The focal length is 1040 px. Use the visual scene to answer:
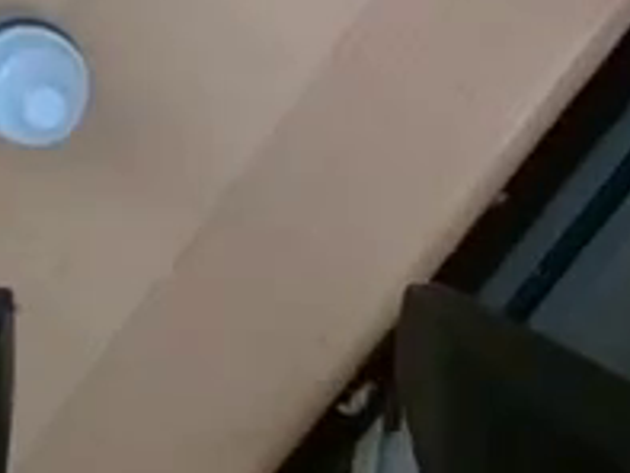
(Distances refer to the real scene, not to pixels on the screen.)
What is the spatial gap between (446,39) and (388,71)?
1.3 centimetres

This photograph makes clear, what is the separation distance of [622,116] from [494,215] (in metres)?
0.032

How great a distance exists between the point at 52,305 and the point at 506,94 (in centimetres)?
10.2

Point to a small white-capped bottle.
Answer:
[30,87]

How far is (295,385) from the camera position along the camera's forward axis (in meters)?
0.226

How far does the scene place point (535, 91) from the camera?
0.742ft

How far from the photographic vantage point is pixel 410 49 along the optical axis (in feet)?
0.695

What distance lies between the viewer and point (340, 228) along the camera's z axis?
218 millimetres

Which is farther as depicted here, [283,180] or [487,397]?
[283,180]

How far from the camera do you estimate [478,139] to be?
0.224m

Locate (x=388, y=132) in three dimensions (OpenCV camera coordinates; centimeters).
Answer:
(1.4, -2.1, 21.6)

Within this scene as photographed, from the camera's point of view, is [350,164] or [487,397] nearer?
[487,397]

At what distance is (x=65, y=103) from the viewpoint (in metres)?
0.149

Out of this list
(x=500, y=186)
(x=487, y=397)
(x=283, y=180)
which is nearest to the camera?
(x=487, y=397)

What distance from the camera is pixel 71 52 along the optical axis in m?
0.152

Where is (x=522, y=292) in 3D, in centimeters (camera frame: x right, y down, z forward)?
(4.2, 1.1, 23.4)

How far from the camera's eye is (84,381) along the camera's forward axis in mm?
206

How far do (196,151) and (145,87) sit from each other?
0.65 inches
